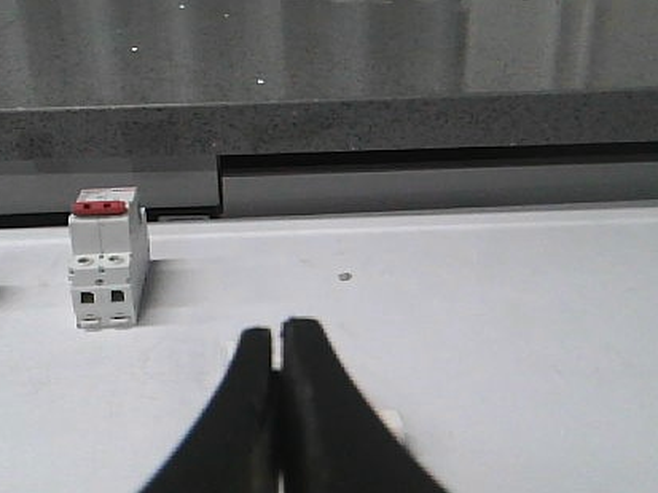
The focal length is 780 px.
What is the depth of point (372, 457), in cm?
7.8
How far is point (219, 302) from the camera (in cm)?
49.3
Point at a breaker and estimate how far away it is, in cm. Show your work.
Pixel: (109, 232)
Opposite edges: (109, 189), (109, 326)
Apparent size = 326 - 189 = 137 px
Physical size: about 8.2 cm
Depth = focal length * physical size / apparent size = 780 * 8.2 / 137 = 46.7 cm
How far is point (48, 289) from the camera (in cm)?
51.1
